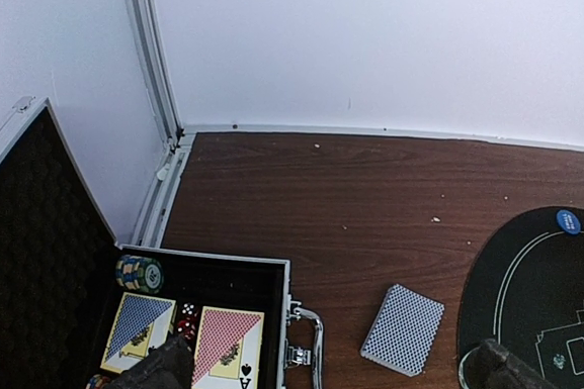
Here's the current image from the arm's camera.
Is the case at (59,294) located on the left relative to the gripper in this image? (Y/N)
Answer:
Y
Compute the distance along the gripper's forward axis from the finger tips to the case at (59,294).
Answer:
about 0.113 metres
